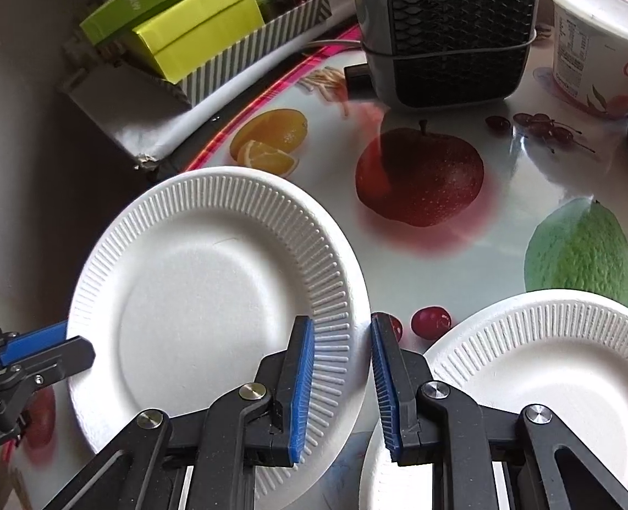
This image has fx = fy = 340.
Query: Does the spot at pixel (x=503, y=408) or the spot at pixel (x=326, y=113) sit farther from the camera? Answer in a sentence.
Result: Of the pair the spot at pixel (x=503, y=408) and the spot at pixel (x=326, y=113), the one farther out is the spot at pixel (x=326, y=113).
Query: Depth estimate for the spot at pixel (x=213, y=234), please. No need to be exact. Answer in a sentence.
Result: Seen from the camera, the spot at pixel (x=213, y=234) lies at a depth of 0.17 metres.
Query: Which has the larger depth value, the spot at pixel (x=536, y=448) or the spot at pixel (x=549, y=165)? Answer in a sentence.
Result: Comparing the spot at pixel (x=549, y=165) and the spot at pixel (x=536, y=448), the more distant object is the spot at pixel (x=549, y=165).
